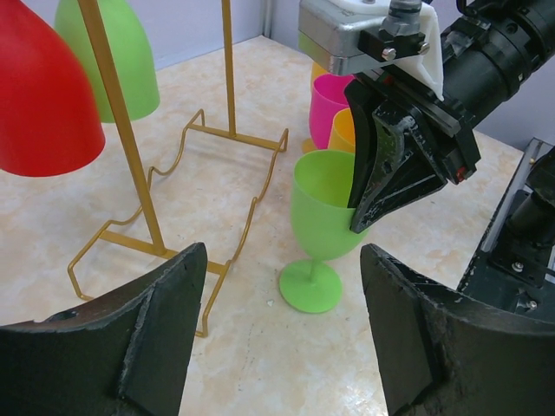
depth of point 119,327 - 7 cm
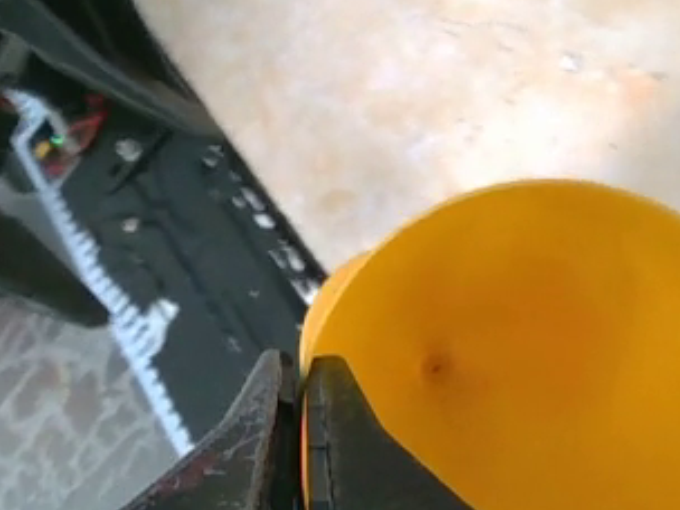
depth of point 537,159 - 42 cm
